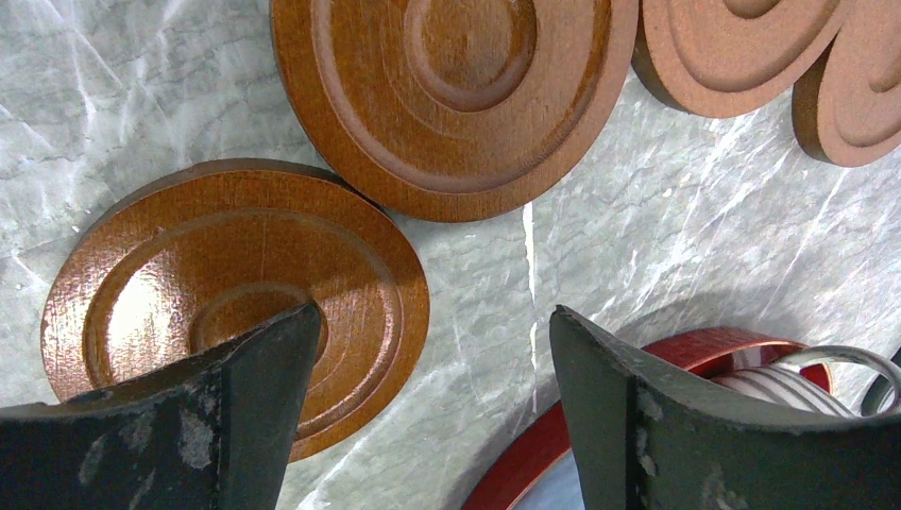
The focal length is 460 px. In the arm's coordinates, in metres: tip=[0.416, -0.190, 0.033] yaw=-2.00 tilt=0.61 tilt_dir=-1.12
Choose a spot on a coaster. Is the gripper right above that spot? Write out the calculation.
Coaster: at (242, 239)
Where the gripper would land: (420, 298)
Gap right in the picture ≈ -0.052 m
Gap up in the picture ≈ 0.029 m
Picture right, in the arm's axes = (cos(yaw), sin(yaw)) = (cos(-2.00), sin(-2.00)) = (-0.416, -0.909)
Picture up, in the arm's axes = (-sin(yaw), cos(yaw)) = (0.909, -0.416)
Move = gap right × picture right + gap up × picture up = -0.052 × (-0.416, -0.909) + 0.029 × (0.909, -0.416) = (0.048, 0.035) m
New position = tip + move = (0.416, -0.190) + (0.048, 0.035) = (0.464, -0.155) m
Length of the move = √(0.048² + 0.035²) = 0.059 m
Lined up (within 0.02 m)? 0.059 ≥ 0.02, so no
